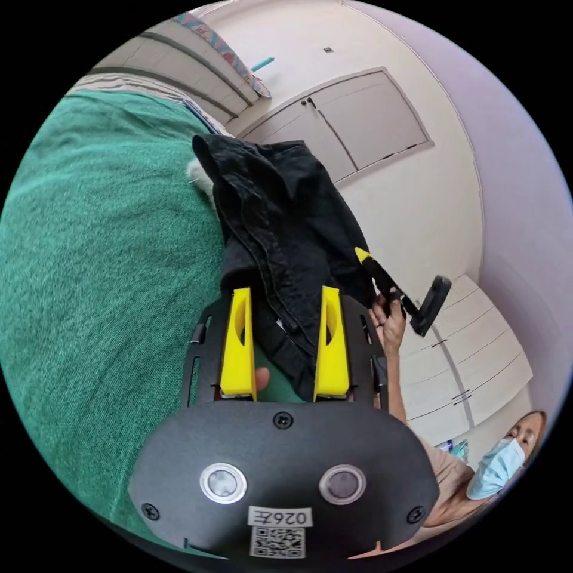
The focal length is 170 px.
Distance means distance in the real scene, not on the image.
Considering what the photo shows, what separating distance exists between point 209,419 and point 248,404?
0.049 ft

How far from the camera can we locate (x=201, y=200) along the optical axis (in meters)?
0.202

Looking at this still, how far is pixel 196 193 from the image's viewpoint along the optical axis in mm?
197

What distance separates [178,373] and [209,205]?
0.222m

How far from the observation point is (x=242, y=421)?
0.045 meters

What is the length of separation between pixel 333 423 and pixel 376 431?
0.053 ft

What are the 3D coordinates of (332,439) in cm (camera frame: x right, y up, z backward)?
(1.4, -4.7, -4.1)

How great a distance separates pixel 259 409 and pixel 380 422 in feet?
0.141

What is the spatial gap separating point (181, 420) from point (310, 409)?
1.83 inches

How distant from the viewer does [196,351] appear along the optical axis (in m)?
0.075

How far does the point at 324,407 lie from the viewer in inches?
1.94

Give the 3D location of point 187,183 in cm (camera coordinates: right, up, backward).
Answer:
(-15.0, 16.0, -18.8)

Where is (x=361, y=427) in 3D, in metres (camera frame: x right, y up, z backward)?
(0.024, -0.046, -0.043)

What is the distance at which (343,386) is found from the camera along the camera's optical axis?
6.4cm

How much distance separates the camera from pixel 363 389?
0.062m

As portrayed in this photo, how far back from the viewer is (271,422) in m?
0.045

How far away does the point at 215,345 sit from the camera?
79 millimetres
